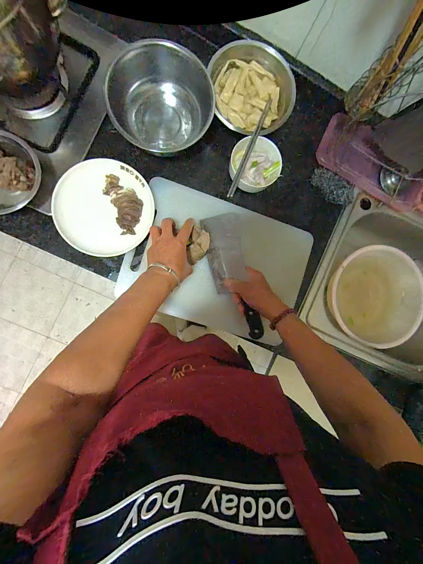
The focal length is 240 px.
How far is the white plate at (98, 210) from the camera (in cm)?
50.0
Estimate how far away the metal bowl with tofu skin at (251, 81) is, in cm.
51.4
